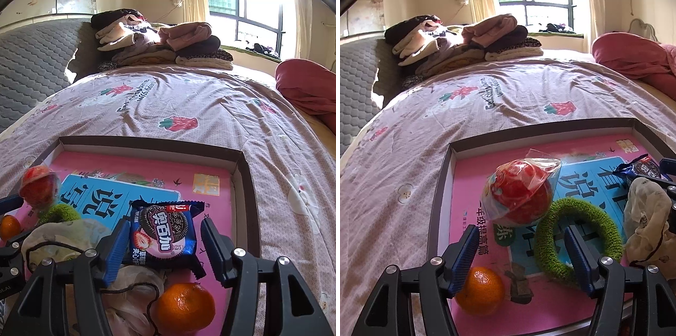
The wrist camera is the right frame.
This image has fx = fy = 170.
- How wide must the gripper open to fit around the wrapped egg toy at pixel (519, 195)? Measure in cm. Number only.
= 4.8
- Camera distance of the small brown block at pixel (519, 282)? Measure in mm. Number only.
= 118
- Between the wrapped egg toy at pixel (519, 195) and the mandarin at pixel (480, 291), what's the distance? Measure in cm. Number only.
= 7.0
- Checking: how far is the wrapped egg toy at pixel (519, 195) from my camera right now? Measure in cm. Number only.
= 10.6
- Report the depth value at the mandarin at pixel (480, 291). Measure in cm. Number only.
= 9.0
